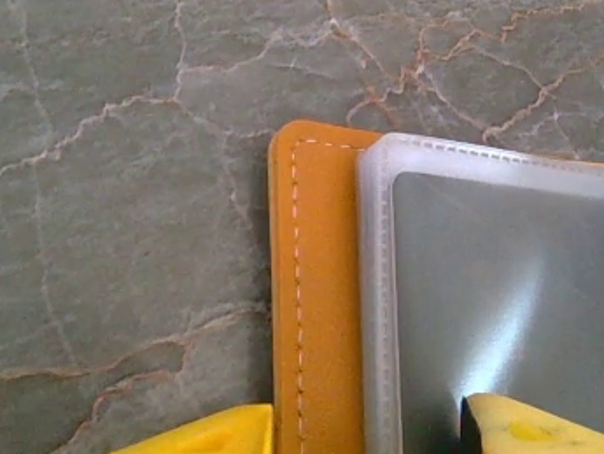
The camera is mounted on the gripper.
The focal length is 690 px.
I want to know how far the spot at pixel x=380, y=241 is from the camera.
Its depth is about 106 mm.
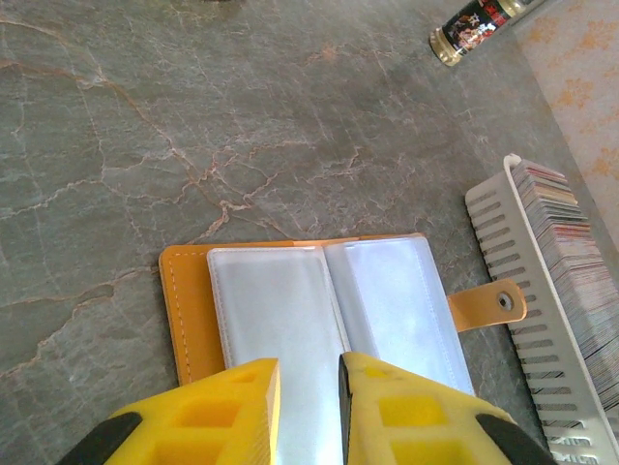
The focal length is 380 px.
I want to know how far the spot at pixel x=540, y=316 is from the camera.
Its depth is about 244 mm.
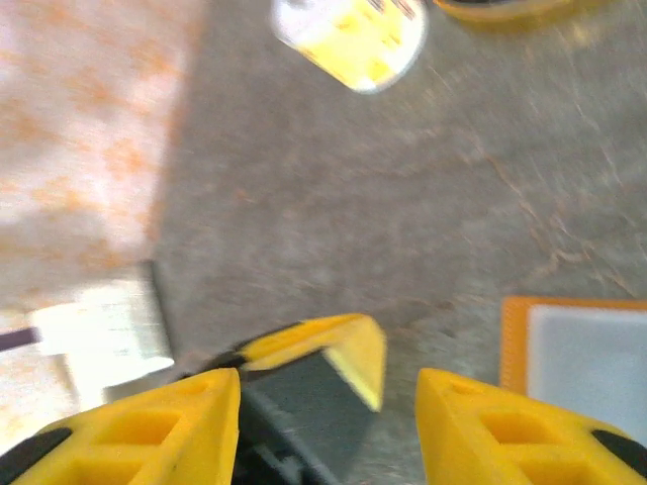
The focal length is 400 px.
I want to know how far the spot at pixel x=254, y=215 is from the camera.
Its depth is about 343 mm.
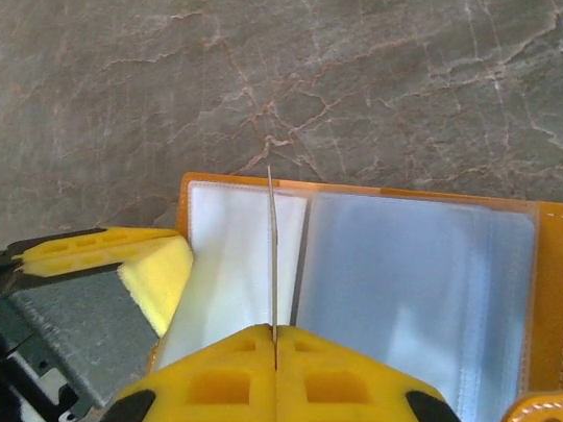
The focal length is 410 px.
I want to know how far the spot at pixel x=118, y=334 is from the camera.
Its depth is about 152 mm.
